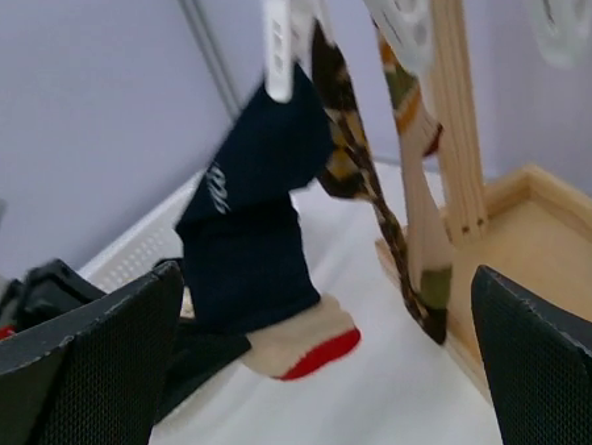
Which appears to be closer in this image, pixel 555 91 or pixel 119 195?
pixel 555 91

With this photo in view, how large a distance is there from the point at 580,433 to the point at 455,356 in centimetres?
45.8

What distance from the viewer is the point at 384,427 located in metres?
0.488

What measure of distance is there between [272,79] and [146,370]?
0.181m

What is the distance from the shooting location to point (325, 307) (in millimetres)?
320

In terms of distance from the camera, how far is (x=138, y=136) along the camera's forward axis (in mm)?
934

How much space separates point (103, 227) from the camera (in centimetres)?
93.1

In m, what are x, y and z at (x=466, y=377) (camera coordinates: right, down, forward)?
(0.168, 0.152, 0.497)

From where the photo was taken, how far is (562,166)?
0.654 m

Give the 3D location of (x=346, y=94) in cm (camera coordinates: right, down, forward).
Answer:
(3.7, -9.2, 36.6)

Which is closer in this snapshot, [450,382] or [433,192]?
[450,382]

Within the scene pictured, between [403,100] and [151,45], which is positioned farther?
[151,45]

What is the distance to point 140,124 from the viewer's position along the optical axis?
3.046 feet

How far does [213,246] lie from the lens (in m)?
0.297

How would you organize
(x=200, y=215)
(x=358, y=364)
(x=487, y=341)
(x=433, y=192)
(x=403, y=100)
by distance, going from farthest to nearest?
1. (x=433, y=192)
2. (x=358, y=364)
3. (x=403, y=100)
4. (x=200, y=215)
5. (x=487, y=341)

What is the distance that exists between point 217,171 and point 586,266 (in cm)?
44.2

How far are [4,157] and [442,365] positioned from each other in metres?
0.685

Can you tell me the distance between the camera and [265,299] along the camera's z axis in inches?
11.76

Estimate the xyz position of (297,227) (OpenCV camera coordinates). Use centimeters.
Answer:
(0.2, 0.3, 30.5)

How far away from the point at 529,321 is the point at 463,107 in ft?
1.527

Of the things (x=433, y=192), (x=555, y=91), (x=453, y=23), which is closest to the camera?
(x=453, y=23)

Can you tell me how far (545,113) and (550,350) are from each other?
2.018 ft

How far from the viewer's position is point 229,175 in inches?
11.23
